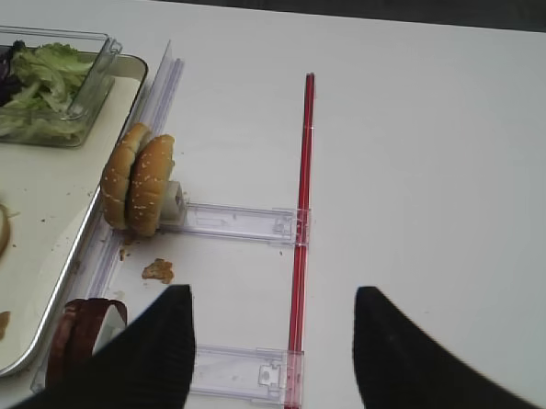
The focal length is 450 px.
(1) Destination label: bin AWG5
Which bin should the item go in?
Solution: The item should go in bin AWG5.
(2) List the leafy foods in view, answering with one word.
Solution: Lettuce
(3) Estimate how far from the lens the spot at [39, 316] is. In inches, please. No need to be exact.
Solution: 14
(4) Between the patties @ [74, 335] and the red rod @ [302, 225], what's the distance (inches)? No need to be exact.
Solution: 8
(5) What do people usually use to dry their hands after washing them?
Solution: A towel
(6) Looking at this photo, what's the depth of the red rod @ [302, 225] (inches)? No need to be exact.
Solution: 16
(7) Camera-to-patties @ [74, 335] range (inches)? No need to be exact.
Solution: 11
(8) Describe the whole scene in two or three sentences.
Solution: Food is gathered on the left side of a white surface, with a pale tray and a clear container of lettuce at the edge. A red rod runs up the middle beside clear plastic pieces, and the right side is mostly empty. Two dark gripper fingers reach in from the bottom.
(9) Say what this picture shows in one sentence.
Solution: A white table holds lettuce in a clear container, two bun-like pieces, some dark brown round pieces and a long red rod.
